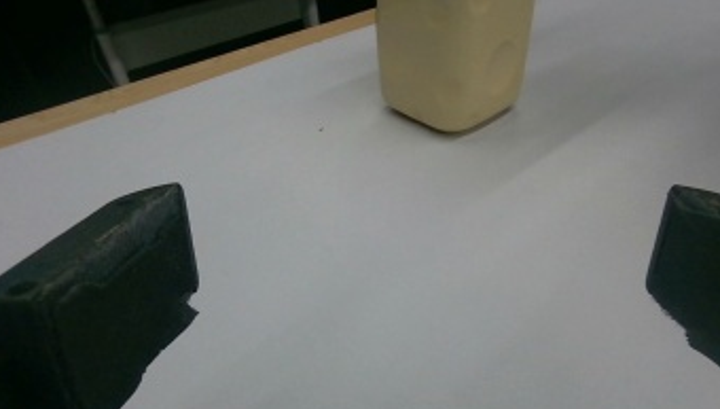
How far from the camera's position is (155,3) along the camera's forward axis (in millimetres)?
1683

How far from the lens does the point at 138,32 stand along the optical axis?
59.17 inches

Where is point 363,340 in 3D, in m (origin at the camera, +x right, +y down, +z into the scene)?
(0.002, 0.057, 0.192)

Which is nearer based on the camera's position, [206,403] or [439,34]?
[206,403]

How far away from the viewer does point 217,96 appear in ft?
1.284

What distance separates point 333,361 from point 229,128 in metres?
0.217

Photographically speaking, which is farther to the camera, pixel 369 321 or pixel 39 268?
pixel 369 321

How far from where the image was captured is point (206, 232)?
0.833 feet

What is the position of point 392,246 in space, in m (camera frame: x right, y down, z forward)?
(0.017, 0.022, 0.234)

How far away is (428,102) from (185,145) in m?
0.171

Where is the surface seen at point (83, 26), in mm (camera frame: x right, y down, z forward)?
(-827, -533, 1446)

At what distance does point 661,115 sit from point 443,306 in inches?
9.36

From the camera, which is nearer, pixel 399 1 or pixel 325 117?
pixel 399 1

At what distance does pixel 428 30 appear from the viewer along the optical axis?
27.2 cm

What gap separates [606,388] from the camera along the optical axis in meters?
0.165

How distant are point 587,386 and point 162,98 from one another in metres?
0.373

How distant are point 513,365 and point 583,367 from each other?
2.7 centimetres

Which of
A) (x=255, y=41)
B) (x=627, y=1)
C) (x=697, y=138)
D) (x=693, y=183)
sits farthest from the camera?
(x=255, y=41)

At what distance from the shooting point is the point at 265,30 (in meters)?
1.698

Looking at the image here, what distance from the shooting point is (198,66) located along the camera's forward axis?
0.487 metres

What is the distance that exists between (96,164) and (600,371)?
321 millimetres

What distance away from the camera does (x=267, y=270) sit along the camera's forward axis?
22.8 cm

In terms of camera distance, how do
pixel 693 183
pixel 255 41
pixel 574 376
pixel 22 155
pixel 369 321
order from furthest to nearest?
pixel 255 41, pixel 22 155, pixel 693 183, pixel 369 321, pixel 574 376
